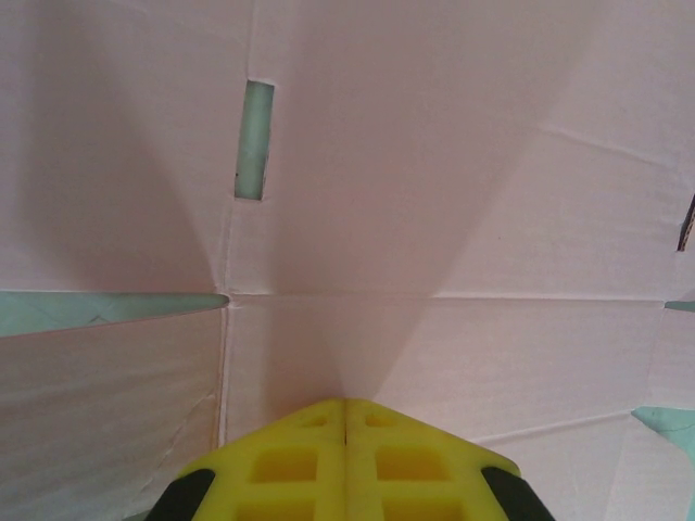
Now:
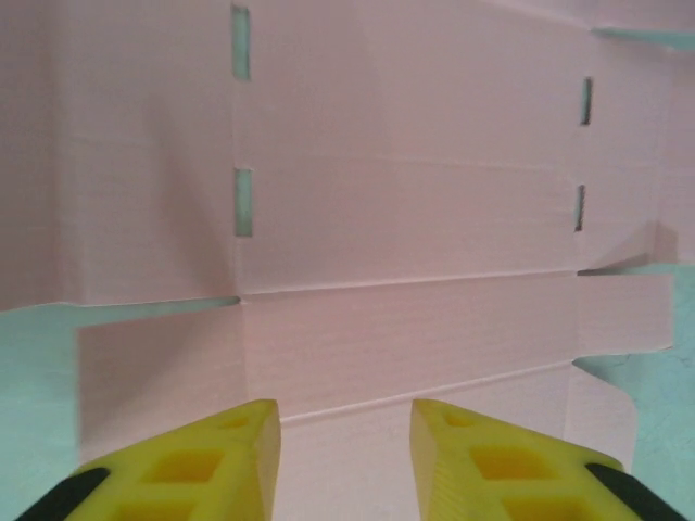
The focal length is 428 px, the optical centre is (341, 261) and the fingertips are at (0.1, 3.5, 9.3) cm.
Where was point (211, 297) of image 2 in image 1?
[186, 293]
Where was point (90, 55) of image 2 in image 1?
out of view
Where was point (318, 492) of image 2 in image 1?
out of view
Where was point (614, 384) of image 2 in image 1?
[675, 444]
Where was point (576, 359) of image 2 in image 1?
[637, 409]
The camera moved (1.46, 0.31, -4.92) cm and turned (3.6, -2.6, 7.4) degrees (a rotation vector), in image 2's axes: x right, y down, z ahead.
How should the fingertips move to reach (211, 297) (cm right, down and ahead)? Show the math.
Same point in image 1: (186, 293)
Lens distortion: small
With the camera's turn undone = (186, 293) rotated by (-3.6, 2.6, -7.4) degrees = (213, 338)
Parallax in y = 338 − 297 = 41 px
Pixels from centre = 338 − 261 = 77 px
Depth = (focal length × move down − pixels from centre × move ahead) ÷ parallax = (428 × 0.31 − 77 × (-4.92)) ÷ 41 = (132.68 − (-378.84)) ÷ 41 = 511.52 ÷ 41 = 12.5 cm
Right of the camera = (x − centre x) × depth ÷ focal length = (211 − 341) × 12.5 ÷ 428 = -3.8 cm
Down from the camera = (y − centre y) × depth ÷ focal length = (297 − 261) × 12.5 ÷ 428 = 1.1 cm
Offset = (right, down, depth) − fingertips = (-3.8, 1.1, 12.5) − (0.1, 3.5, 9.3) = (-3.9, -2.4, 3.2) cm
Between the fingers? no
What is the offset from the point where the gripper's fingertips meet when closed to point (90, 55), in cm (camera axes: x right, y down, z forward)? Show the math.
Same point in image 1: out of view, so can't triangulate
Depth ≈ 10.5 cm
Right of the camera = (x − centre x) × depth ÷ focal length = (90 − 341) × 10.5 ÷ 428 = -6.2 cm
Down from the camera = (y − centre y) × depth ÷ focal length = (55 − 261) × 10.5 ÷ 428 = -5.1 cm
Offset = (right, down, depth) − fingertips = (-6.2, -5.1, 10.5) − (0.1, 3.5, 9.3) = (-6.3, -8.6, 1.2) cm
Between the fingers? no
